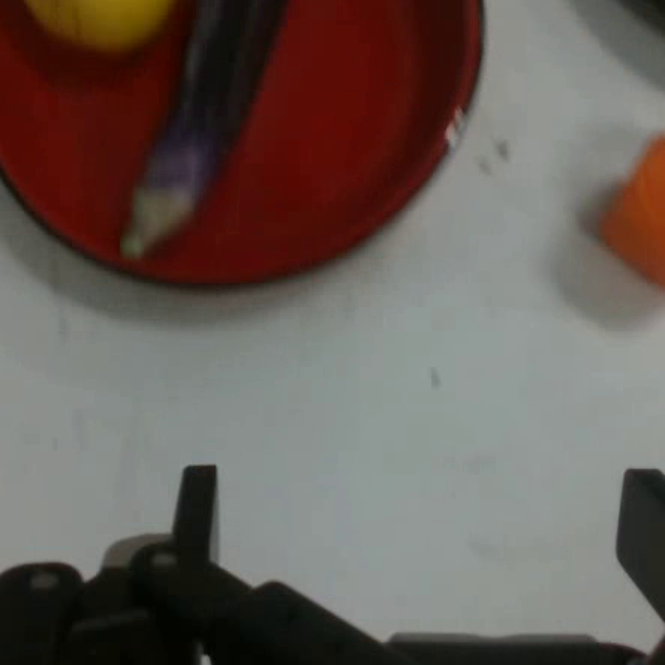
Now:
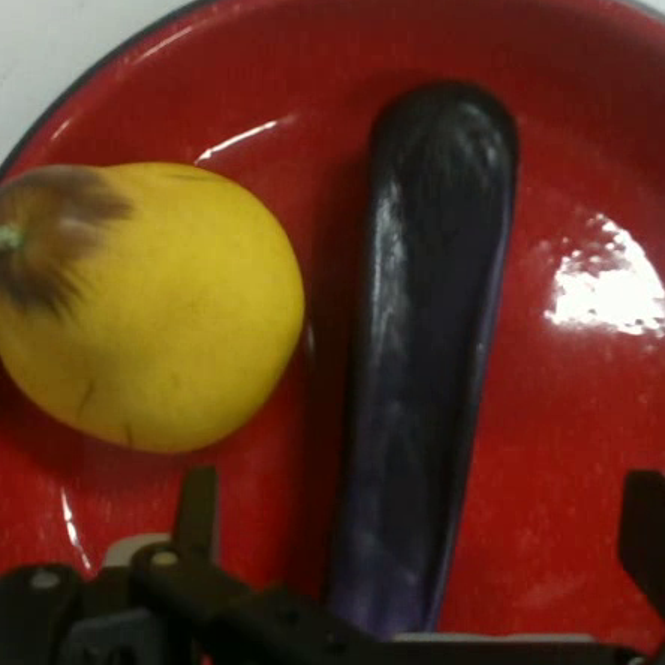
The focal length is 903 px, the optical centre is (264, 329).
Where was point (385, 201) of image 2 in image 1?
out of view
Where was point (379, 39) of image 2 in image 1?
out of view
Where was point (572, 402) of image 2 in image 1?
[324, 54]
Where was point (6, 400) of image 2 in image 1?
[18, 22]
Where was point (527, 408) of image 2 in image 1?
[300, 56]
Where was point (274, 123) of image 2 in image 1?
out of view
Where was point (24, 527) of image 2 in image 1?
[20, 91]
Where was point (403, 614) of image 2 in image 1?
[204, 127]
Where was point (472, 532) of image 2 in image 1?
[259, 117]
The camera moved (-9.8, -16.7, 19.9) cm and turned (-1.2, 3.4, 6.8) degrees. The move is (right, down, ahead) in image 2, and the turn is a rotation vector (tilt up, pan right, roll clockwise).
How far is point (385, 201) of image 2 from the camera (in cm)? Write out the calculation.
Same point in image 1: out of view, so can't triangulate
Estimated depth ~ 22.3 cm
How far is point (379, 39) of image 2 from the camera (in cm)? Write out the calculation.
Same point in image 1: out of view, so can't triangulate
Estimated depth ~ 25.4 cm
